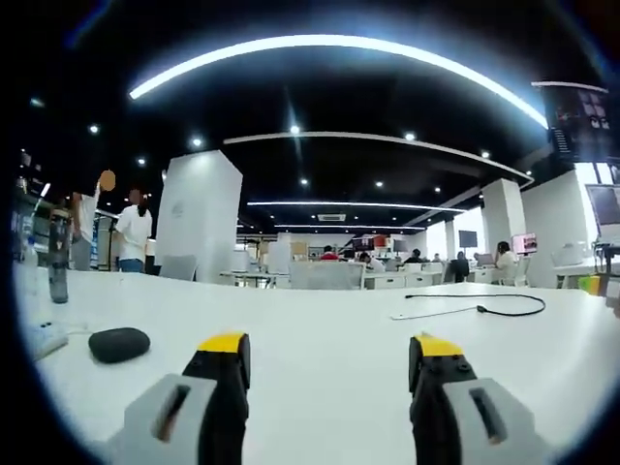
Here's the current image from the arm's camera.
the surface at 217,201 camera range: 2.6 m.
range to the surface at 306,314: 0.5 m.
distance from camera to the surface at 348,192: 5.1 m.
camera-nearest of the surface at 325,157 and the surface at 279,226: The surface at 325,157.
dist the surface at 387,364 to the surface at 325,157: 3.7 m.
